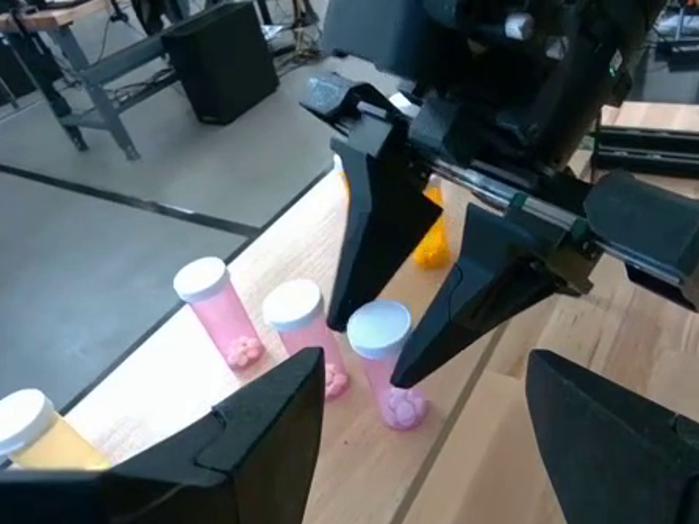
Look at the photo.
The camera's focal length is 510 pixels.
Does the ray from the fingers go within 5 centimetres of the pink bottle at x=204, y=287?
No
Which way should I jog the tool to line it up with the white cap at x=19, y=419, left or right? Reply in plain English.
The white cap at x=19, y=419? left.
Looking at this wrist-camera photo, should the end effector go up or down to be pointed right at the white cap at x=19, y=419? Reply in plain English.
Down in the wrist-cam view.
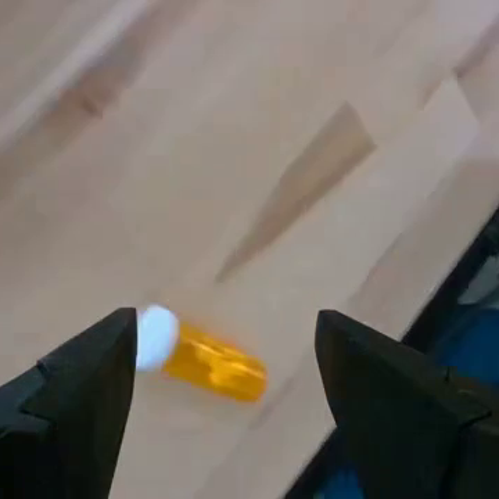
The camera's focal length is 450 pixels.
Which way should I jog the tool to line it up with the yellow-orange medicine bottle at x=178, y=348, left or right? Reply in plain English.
The yellow-orange medicine bottle at x=178, y=348? left.
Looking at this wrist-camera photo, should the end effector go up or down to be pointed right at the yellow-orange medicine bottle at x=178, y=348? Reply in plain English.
Down in the wrist-cam view.
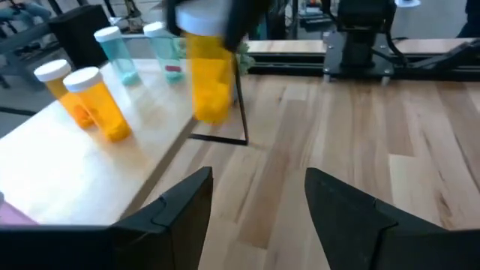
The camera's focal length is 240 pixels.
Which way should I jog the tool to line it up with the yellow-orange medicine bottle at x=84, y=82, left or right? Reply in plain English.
The yellow-orange medicine bottle at x=84, y=82? left.
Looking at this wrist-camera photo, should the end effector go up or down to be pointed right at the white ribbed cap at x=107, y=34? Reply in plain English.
Up in the wrist-cam view.
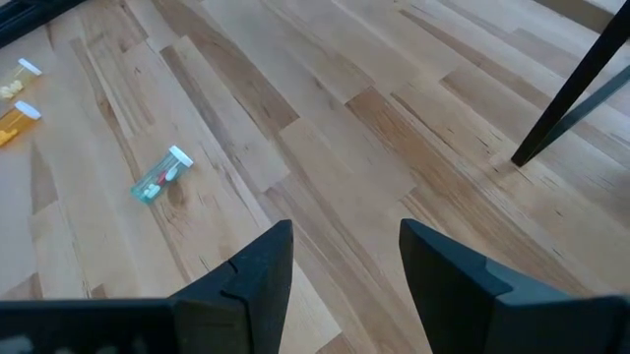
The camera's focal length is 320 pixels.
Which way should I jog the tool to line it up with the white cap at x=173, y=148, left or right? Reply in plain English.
The white cap at x=173, y=148? left.
